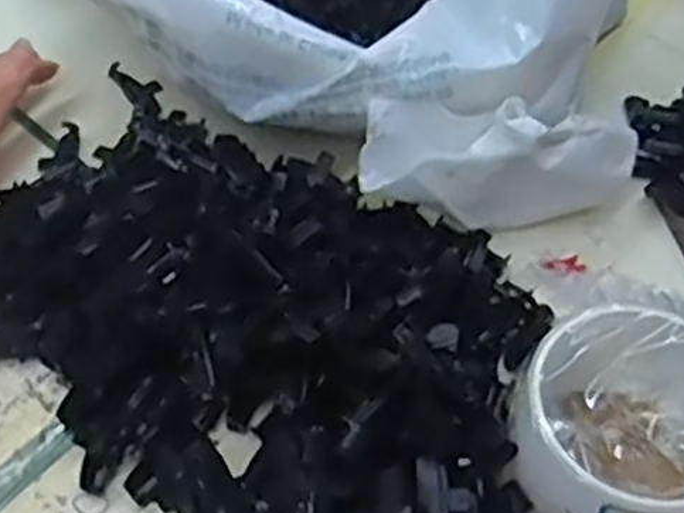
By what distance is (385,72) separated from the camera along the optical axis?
1.445 ft

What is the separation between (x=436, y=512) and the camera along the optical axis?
372 millimetres

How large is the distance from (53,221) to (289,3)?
0.20m

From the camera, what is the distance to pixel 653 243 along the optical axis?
488mm

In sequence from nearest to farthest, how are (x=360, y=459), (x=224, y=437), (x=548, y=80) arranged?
(x=360, y=459), (x=224, y=437), (x=548, y=80)

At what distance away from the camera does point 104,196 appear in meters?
0.43

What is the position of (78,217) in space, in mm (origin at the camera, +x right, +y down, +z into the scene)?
(-126, -18, 439)

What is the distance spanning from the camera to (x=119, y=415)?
0.40m

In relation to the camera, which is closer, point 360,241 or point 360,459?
point 360,459

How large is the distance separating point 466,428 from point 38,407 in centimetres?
19.6

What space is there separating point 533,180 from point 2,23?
35.0cm

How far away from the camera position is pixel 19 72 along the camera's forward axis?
0.46m

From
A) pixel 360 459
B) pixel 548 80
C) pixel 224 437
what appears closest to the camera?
pixel 360 459

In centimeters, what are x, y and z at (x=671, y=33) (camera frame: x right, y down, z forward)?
(20.4, -13.8, 58.9)

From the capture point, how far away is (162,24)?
0.44 metres

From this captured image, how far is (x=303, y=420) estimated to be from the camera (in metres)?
0.38

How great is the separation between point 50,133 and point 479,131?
9.67 inches

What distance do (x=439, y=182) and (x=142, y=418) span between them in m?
0.18

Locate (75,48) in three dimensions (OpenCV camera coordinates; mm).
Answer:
(-161, -125, 559)

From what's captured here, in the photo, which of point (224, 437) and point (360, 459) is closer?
point (360, 459)

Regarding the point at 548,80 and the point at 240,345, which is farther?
the point at 548,80

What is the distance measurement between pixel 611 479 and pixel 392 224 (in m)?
0.18

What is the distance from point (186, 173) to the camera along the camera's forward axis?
446 millimetres
